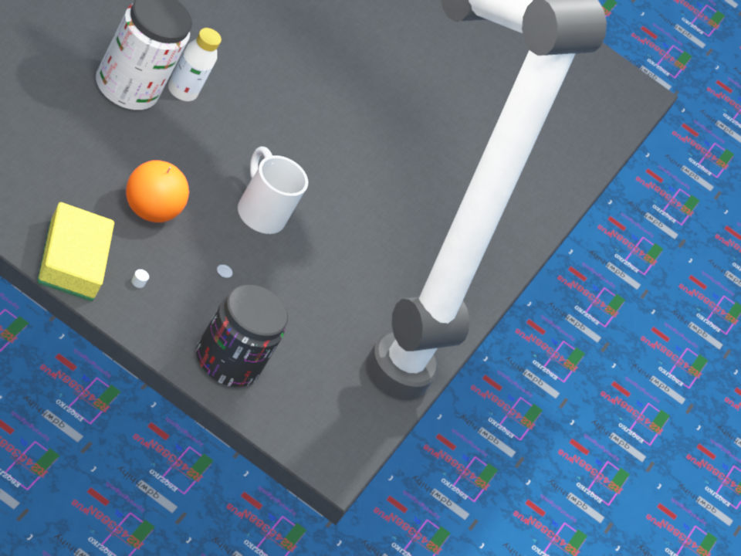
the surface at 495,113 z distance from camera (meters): 4.13
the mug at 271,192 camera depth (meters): 3.73
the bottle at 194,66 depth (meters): 3.84
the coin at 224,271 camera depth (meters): 3.70
